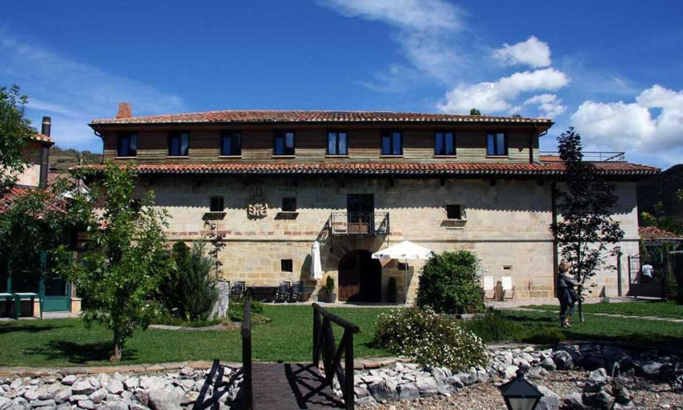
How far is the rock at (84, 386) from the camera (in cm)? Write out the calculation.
Opposite edges: (71, 390), (94, 387)
Actual size ≈ 38.2 cm
Size in pixels = sqrt((94 - 71)^2 + (390 - 387)^2) = 23 px
Focal length ≈ 540 px
Distance = focal length * actual size / size in pixels = 540 * 38.2 / 23 = 896.9 cm
